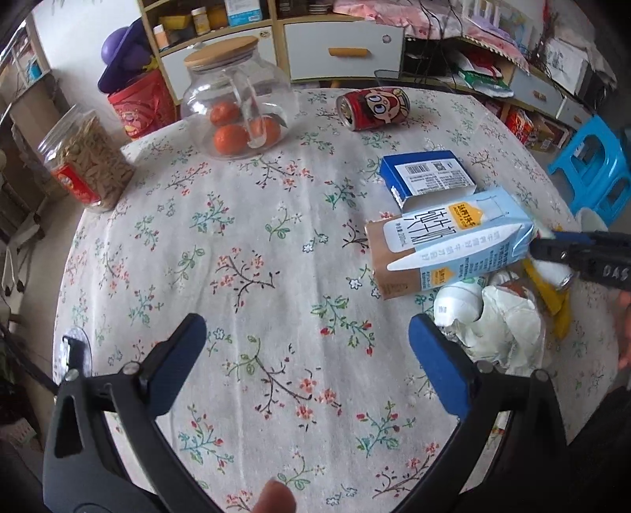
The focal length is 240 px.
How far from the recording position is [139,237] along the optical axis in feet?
0.711

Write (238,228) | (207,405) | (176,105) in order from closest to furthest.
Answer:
(207,405) → (238,228) → (176,105)

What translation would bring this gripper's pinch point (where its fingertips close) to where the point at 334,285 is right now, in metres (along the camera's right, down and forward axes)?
(0.021, -0.007, 0.048)

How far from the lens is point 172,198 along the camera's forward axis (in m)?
0.238

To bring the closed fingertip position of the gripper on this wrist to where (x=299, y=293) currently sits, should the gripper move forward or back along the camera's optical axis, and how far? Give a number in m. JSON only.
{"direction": "forward", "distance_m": 0.047}

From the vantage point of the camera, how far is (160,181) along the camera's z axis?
0.842 feet

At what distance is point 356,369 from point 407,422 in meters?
0.056

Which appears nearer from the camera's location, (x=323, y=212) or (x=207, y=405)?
(x=207, y=405)

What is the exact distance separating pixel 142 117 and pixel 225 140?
764 millimetres

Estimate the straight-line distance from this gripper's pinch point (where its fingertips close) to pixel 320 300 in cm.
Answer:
4.3

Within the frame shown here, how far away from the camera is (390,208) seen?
0.708 ft

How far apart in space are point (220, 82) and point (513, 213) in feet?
0.887

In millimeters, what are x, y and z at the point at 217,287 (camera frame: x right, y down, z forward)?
(-71, 32, 184)

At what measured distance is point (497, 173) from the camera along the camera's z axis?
234 mm

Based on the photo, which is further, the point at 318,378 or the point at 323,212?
the point at 323,212

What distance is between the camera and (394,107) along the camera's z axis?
0.805 ft

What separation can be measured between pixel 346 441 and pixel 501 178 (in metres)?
0.333

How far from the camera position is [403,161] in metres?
0.212

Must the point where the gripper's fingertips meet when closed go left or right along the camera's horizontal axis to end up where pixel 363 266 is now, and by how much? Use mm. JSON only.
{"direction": "right", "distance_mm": 45}

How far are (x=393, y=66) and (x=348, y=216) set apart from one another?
71.8 centimetres

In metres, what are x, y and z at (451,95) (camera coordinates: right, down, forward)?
(0.278, -0.292, 0.334)

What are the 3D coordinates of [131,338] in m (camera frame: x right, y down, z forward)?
(-0.154, 0.080, 0.163)

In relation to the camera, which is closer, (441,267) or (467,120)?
(441,267)

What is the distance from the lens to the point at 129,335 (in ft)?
0.539

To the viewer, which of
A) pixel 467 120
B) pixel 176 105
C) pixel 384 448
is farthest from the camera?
pixel 176 105

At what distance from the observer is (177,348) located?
0.262ft

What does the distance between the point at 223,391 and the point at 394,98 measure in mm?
345
